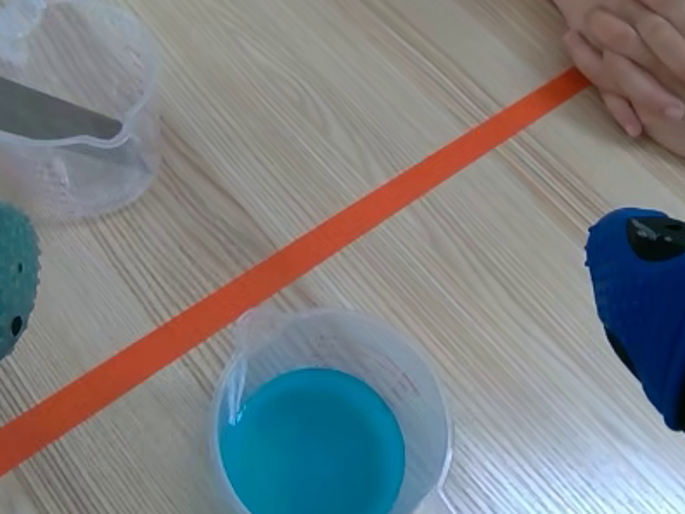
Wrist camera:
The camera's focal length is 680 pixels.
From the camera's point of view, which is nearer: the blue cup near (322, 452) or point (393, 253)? The blue cup near (322, 452)
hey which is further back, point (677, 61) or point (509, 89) Point (509, 89)
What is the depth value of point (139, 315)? Around 14.2 inches
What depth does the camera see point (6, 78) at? Around 13.7 inches
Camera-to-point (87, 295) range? Around 14.3 inches
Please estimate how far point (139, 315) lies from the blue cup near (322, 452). Around 4.7 inches
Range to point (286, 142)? Around 16.8 inches
